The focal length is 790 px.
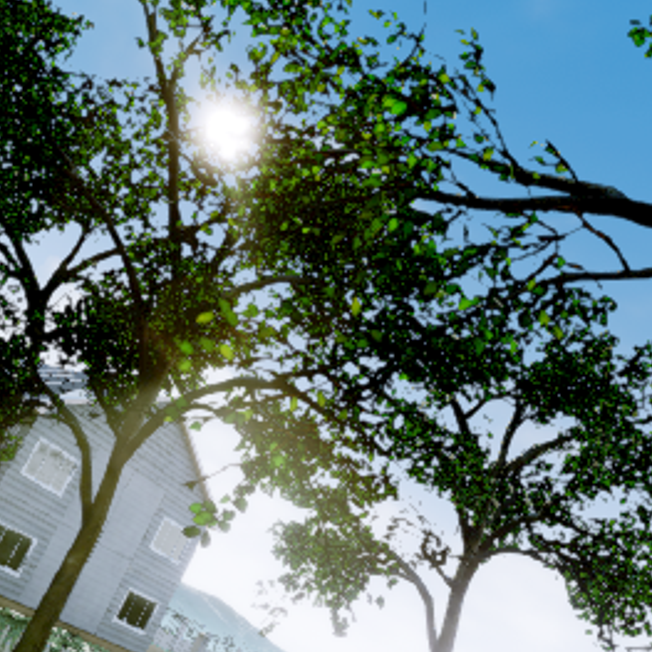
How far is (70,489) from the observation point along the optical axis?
26.2 m

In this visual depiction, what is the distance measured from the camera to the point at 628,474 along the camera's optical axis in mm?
16191

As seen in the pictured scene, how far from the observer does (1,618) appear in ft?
71.7

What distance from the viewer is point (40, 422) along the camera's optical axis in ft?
82.2

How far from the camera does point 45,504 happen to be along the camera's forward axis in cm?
2546

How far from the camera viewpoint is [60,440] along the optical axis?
84.4 feet

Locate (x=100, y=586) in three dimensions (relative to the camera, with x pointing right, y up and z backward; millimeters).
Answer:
(-8417, -9663, -27708)

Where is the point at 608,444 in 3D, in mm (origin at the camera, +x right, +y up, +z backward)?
(5275, -2392, -16422)

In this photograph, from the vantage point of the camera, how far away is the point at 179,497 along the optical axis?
3060 centimetres

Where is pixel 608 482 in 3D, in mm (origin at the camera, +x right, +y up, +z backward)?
(5134, -3026, -15924)

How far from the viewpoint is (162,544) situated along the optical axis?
30.1 metres

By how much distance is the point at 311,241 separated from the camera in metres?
11.8

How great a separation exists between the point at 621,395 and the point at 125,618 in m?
19.3
